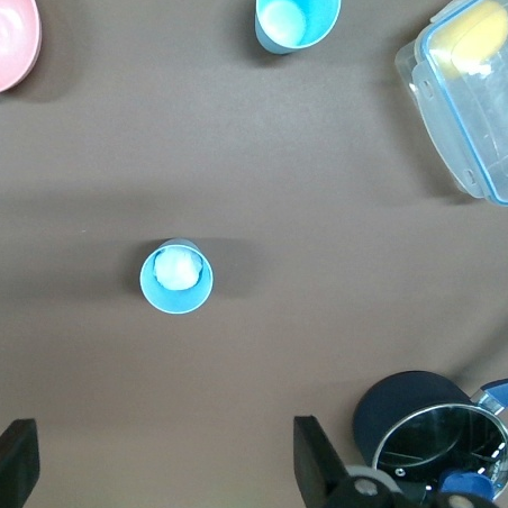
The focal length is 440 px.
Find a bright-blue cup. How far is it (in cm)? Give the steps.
Position in the image: (291, 20)
Edges: (255, 23), (334, 23)
Size in the image = 334 - 255 = 79 px
True size ≈ 7.6 cm
Distance from the camera = focal length · true size / size in the image = 440 · 7.6 / 79 = 42.3 cm
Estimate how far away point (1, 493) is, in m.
0.122
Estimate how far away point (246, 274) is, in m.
0.537
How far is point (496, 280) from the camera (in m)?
0.540
